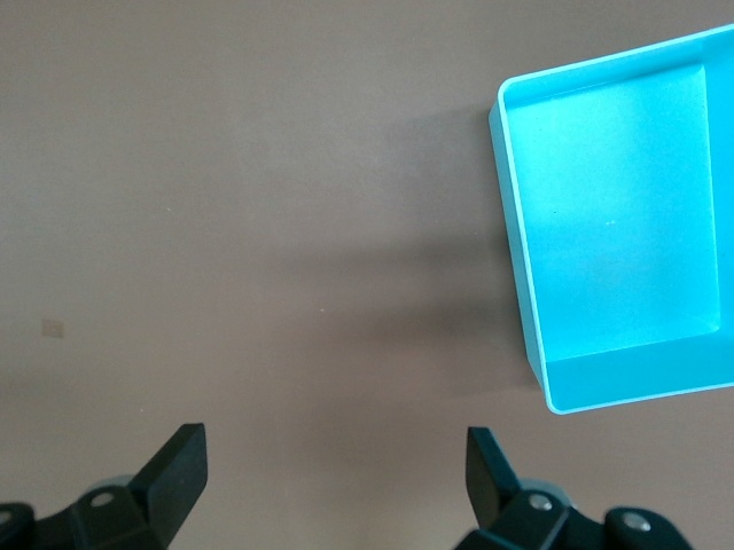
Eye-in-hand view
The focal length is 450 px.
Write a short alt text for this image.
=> Black gripper fingers near an empty blue bin on a plain surface.
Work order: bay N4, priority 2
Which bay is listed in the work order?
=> Bay N4
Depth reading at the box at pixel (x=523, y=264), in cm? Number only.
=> 41.4
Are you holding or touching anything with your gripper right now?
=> No, my gripper's fingers are apart with nothing between them.
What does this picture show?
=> An empty bright blue rectangular bin sits on a plain greyish-brown surface at the right, with two black gripper fingers reaching in from the bottom edge.
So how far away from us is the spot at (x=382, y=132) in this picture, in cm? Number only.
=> 48.8
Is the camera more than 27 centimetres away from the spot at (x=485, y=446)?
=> No
